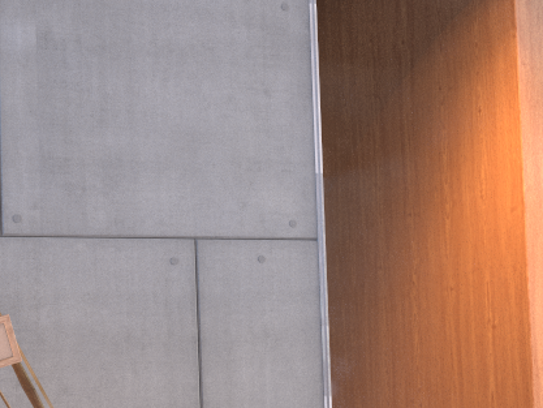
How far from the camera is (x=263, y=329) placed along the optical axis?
3.03 m

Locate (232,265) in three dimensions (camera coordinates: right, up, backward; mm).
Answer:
(-102, -161, -3012)

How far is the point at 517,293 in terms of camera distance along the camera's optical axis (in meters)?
4.11

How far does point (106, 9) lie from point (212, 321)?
831 millimetres

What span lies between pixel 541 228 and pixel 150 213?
1740 millimetres

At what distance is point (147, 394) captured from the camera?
286cm

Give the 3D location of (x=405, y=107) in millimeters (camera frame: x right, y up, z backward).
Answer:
(551, 394, -4792)

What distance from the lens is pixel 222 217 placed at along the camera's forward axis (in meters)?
3.02

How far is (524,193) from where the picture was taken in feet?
13.5

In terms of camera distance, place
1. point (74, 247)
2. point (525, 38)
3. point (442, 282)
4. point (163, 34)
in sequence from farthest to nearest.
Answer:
1. point (442, 282)
2. point (525, 38)
3. point (163, 34)
4. point (74, 247)

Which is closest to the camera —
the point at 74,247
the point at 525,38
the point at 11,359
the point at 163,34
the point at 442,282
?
the point at 11,359

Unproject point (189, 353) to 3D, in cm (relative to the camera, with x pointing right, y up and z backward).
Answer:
(-21, -38, -292)

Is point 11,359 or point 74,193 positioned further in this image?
point 74,193

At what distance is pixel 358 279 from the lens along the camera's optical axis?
5.08 metres

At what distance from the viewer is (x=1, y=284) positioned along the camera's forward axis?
273 cm

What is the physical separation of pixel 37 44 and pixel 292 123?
0.71 meters

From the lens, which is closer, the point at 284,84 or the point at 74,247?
the point at 74,247

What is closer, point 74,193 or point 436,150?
point 74,193

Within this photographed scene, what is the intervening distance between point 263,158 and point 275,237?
0.21m

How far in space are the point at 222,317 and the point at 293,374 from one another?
10.1 inches

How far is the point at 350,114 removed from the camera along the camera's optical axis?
518 centimetres

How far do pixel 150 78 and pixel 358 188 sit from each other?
225cm

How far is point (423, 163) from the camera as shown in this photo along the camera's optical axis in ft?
15.3
